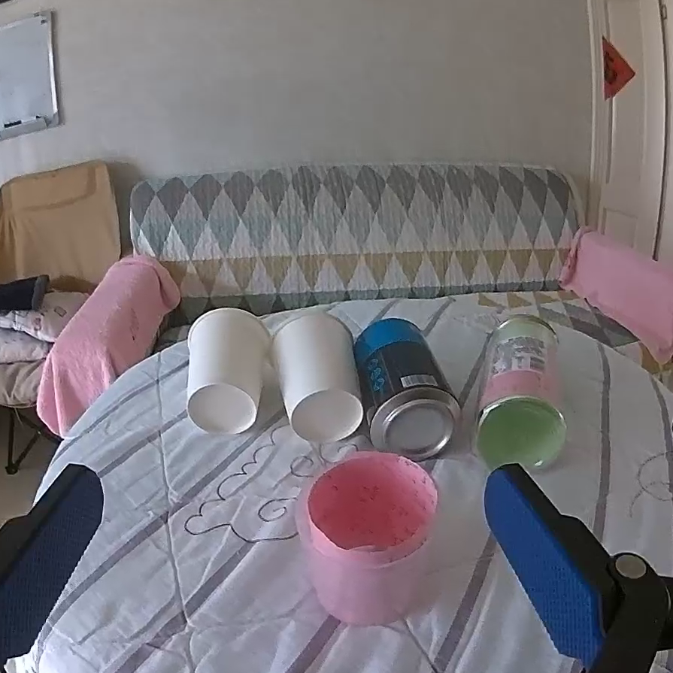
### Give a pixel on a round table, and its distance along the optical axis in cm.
<225, 666>, 17.4 centimeters

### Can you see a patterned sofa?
yes

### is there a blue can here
yes

